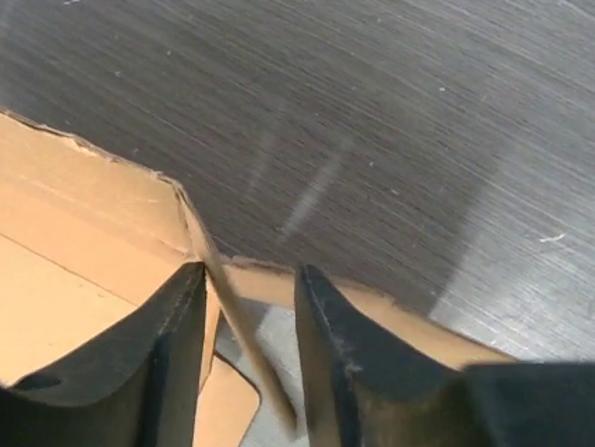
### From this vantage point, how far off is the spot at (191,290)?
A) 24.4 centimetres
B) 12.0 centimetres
B

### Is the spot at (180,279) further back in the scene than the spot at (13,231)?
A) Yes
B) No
B

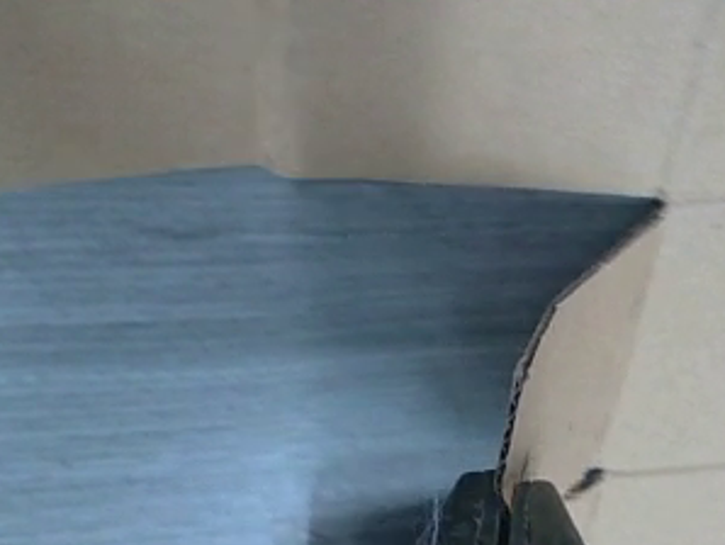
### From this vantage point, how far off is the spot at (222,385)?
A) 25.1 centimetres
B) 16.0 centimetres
B

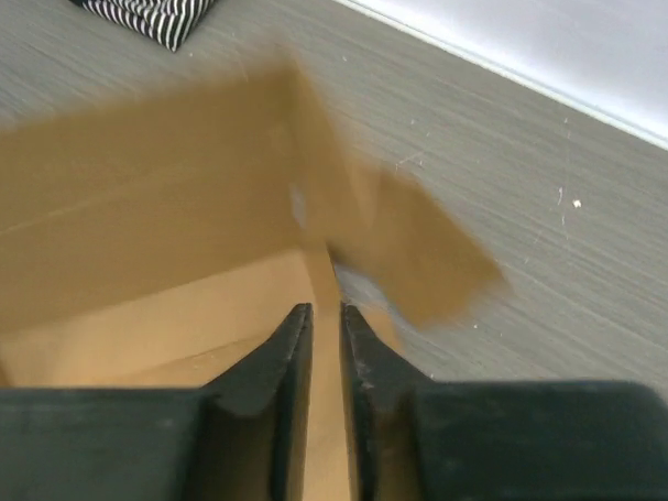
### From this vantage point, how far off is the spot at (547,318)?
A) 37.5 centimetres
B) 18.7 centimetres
A

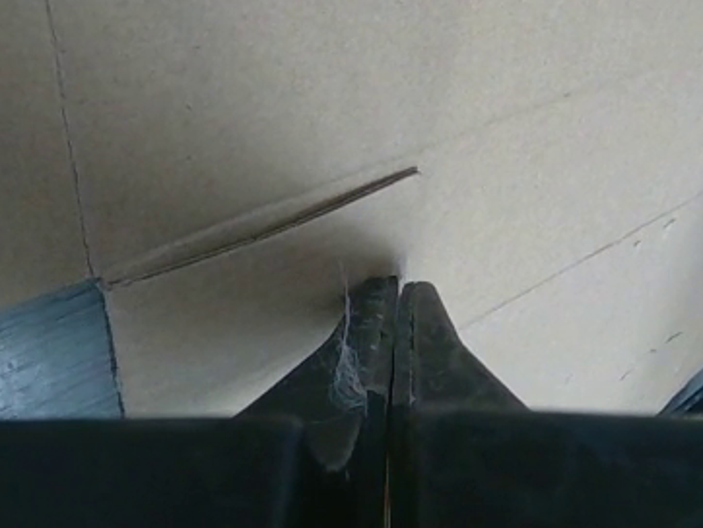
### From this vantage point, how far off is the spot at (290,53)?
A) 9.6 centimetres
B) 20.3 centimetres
A

